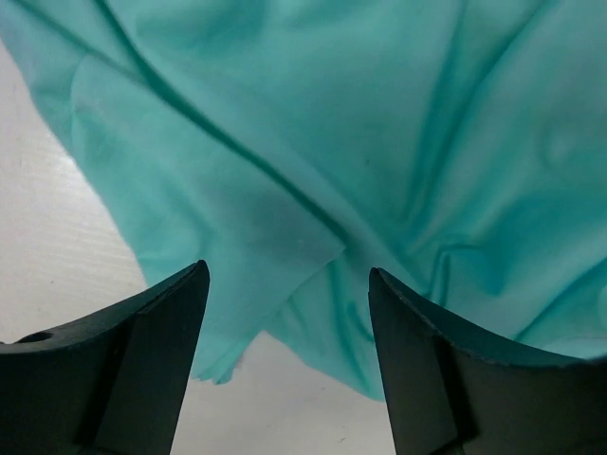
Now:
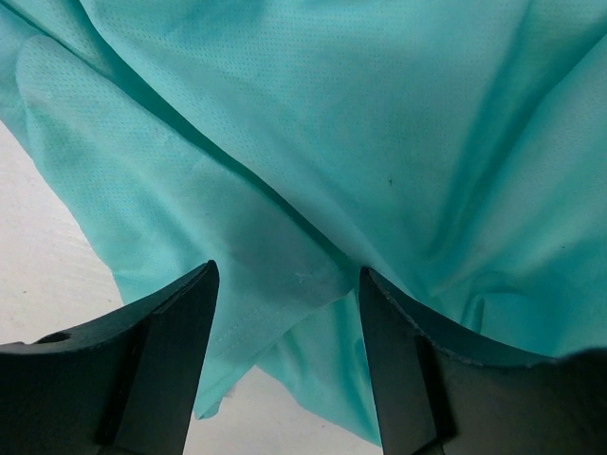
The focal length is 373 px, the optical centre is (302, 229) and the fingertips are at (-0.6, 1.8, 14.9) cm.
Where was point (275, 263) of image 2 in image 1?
[280, 233]
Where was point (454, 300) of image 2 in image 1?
[426, 257]
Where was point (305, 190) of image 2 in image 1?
[302, 170]
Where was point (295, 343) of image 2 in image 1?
[296, 307]
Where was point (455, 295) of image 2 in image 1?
[426, 253]
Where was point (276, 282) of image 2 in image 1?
[281, 248]
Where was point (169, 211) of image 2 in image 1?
[188, 196]
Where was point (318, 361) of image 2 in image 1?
[318, 318]
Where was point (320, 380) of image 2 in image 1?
[321, 335]
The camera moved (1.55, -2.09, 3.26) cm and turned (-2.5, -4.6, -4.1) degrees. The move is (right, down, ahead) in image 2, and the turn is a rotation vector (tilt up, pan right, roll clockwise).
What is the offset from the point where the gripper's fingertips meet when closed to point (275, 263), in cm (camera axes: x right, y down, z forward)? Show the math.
Same point in image 1: (280, 233)
Lens distortion: small
Corrected for the turn = (280, 233) rotated by (2.5, 4.6, 4.1) degrees = (310, 216)
Disparity in y = 216 − 263 = -47 px
Pixels from centre = 216 − 229 = -13 px
Depth = (focal length × move down − pixels from centre × move ahead) ÷ disparity = (373 × (-2.09) − (-13) × 3.26) ÷ (-47) = (-779.57 − (-42.38)) ÷ (-47) = -737.19 ÷ (-47) = 15.7 cm
Right of the camera = (x − centre x) × depth ÷ focal length = (275 − 302) × 15.7 ÷ 373 = -1.1 cm
Down from the camera = (y − centre y) × depth ÷ focal length = (263 − 229) × 15.7 ÷ 373 = 1.4 cm
Offset = (right, down, depth) − fingertips = (-1.1, 1.4, 15.7) − (-0.6, 1.8, 14.9) = (-0.5, -0.4, 0.8) cm
Is that point where the fingertips would close? maybe
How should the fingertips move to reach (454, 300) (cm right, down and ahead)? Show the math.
Same point in image 1: (426, 257)
Lens distortion: small
Corrected for the turn = (426, 257) rotated by (2.5, 4.6, 4.1) degrees = (458, 251)
Disparity in y = 251 − 300 = -49 px
Pixels from centre = 251 − 229 = 22 px
Depth = (focal length × move down − pixels from centre × move ahead) ÷ disparity = (373 × (-2.09) − 22 × 3.26) ÷ (-49) = (-779.57 − 71.72) ÷ (-49) = -851.29 ÷ (-49) = 17.4 cm
Right of the camera = (x − centre x) × depth ÷ focal length = (454 − 302) × 17.4 ÷ 373 = 7.1 cm
Down from the camera = (y − centre y) × depth ÷ focal length = (300 − 229) × 17.4 ÷ 373 = 3.3 cm
Offset = (right, down, depth) − fingertips = (7.1, 3.3, 17.4) − (-0.6, 1.8, 14.9) = (7.7, 1.5, 2.5) cm
Is that point where the fingertips would close? no
